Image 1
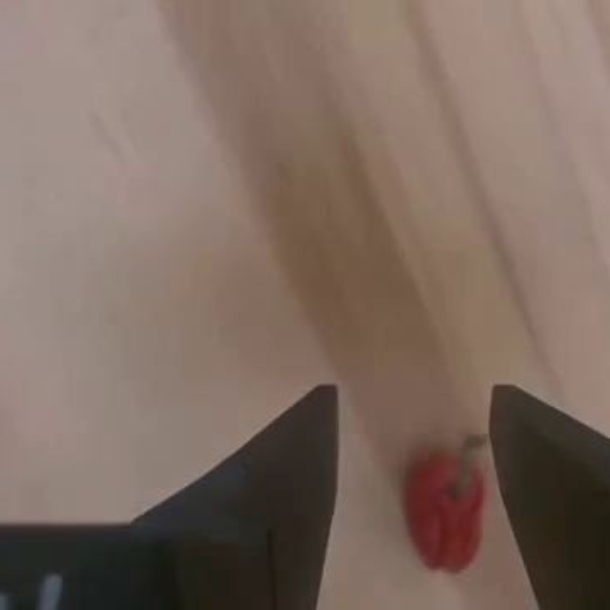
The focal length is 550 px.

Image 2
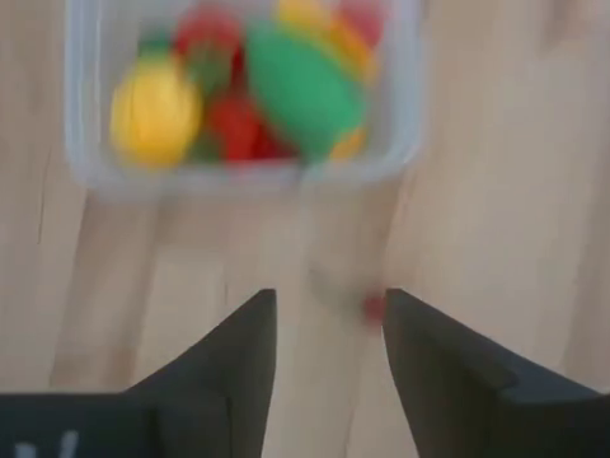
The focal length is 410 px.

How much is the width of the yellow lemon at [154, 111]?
Approx. 4.4 cm.

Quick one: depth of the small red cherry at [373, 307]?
Approx. 23.9 cm.

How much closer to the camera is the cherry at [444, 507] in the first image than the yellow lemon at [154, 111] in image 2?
5.9 cm.

